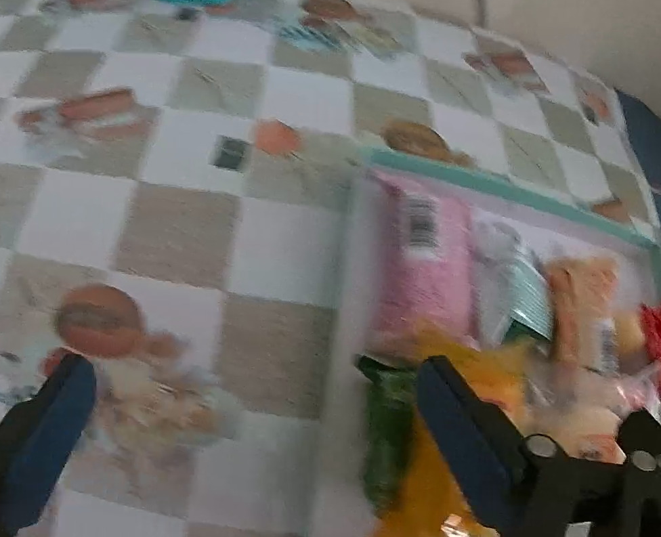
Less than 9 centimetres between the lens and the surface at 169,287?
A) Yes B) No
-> B)
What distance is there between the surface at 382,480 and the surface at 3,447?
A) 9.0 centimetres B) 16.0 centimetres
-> B)
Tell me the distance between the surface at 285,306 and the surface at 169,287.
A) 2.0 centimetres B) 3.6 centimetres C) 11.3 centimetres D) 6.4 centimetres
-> D)
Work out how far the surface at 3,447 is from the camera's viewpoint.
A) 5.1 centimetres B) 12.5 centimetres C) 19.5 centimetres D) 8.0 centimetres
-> A)
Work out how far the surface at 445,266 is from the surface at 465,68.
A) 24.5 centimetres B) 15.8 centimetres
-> A)
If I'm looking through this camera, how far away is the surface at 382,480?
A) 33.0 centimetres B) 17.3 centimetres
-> B)
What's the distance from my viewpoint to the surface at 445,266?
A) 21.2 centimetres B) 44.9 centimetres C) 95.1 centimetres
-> A)
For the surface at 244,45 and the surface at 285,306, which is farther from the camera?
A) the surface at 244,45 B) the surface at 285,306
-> A)
